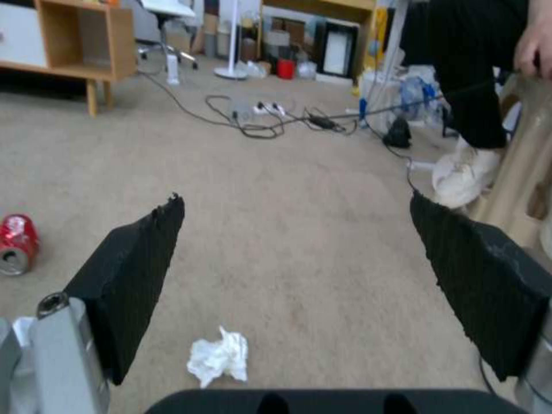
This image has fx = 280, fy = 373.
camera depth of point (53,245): 69cm
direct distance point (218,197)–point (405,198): 78cm
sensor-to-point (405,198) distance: 119cm
